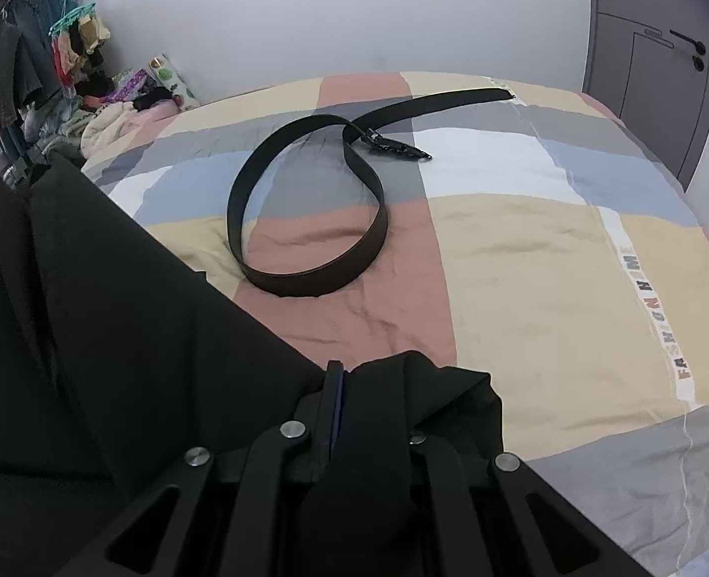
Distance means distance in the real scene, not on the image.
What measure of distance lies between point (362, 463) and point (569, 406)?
16.2 centimetres

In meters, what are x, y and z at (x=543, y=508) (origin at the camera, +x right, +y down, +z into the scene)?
(0.044, 0.051, 0.048)

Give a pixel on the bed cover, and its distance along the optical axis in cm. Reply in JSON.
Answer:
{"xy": [532, 276], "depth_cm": 21.8}

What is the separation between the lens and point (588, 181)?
0.937ft

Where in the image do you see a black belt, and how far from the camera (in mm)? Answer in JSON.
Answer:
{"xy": [307, 191], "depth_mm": 338}

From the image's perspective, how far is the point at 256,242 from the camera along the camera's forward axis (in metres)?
0.300

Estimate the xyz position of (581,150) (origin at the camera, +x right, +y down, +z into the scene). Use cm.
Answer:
(33.7, -20.9, 33.0)

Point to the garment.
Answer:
(83, 341)

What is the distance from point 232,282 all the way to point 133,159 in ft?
2.085

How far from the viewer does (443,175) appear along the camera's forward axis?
0.311 metres

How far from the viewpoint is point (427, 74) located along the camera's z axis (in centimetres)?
56.3

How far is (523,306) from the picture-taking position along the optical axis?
0.204 meters

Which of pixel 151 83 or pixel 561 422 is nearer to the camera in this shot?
pixel 561 422

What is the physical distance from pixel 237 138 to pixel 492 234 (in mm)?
464

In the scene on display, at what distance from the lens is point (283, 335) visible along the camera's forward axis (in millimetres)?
226

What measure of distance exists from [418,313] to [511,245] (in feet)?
0.356

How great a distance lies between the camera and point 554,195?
0.274 m

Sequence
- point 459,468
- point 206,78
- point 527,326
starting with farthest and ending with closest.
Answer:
point 206,78 → point 527,326 → point 459,468

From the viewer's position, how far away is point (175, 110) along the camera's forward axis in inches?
54.34

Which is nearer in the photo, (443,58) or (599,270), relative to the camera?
(599,270)
